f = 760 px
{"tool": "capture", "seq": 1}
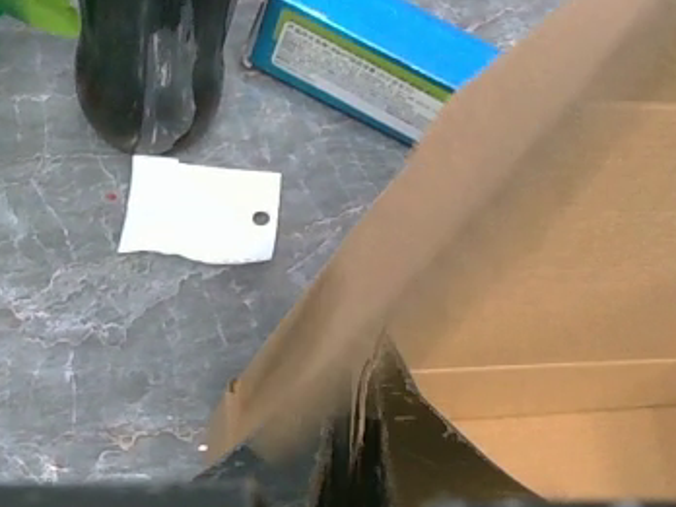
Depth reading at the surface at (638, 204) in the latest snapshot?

About 173 mm

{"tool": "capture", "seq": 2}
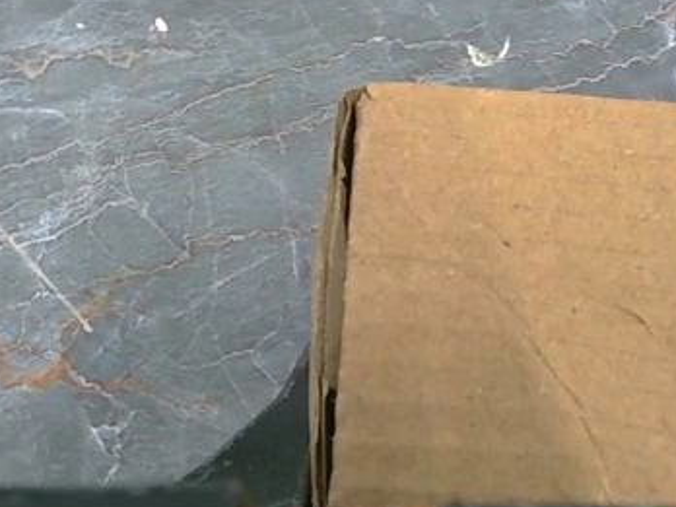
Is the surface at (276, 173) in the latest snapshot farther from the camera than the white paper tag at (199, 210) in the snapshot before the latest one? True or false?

False

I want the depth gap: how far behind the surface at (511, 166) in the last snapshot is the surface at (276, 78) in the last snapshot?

About 109 mm

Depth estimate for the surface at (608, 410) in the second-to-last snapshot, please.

About 352 mm

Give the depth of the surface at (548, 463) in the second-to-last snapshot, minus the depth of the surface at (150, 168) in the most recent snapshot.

149 mm

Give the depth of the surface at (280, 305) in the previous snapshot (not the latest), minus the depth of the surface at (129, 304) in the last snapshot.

167 mm

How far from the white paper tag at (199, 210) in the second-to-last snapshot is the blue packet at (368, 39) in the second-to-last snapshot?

About 111 mm

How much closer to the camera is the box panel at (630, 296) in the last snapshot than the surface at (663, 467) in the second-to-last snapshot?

270 mm

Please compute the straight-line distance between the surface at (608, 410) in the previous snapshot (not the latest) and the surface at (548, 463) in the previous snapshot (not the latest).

About 41 mm

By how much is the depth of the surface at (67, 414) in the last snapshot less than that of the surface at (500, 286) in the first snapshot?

41 mm

